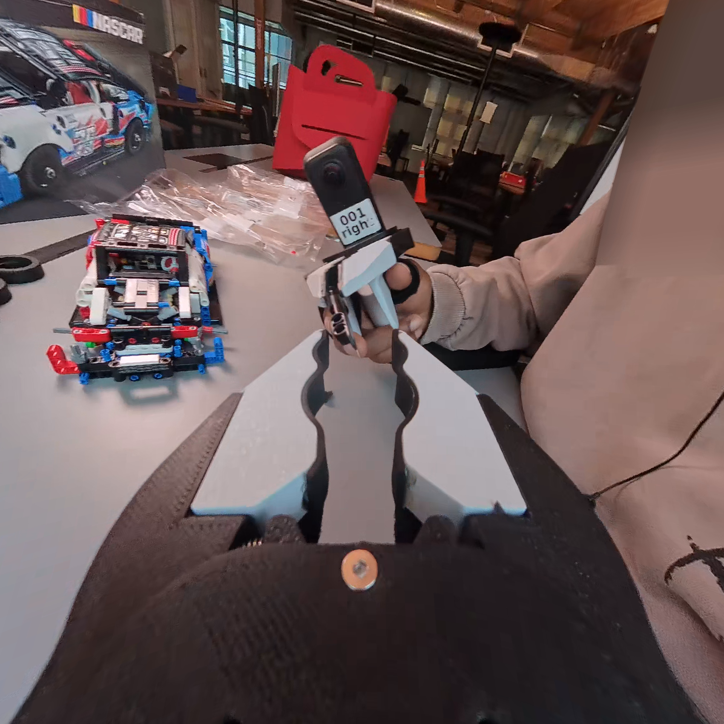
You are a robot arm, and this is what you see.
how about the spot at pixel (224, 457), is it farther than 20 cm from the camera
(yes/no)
no
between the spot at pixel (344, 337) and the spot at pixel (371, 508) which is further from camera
the spot at pixel (371, 508)
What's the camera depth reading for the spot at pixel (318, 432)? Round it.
roughly 8 cm
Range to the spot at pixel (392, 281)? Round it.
roughly 22 cm
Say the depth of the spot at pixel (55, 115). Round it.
roughly 41 cm
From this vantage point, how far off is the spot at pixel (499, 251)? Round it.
roughly 123 cm
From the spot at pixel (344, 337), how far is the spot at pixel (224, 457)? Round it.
roughly 8 cm
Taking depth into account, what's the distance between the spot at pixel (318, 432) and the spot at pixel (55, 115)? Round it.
roughly 62 cm
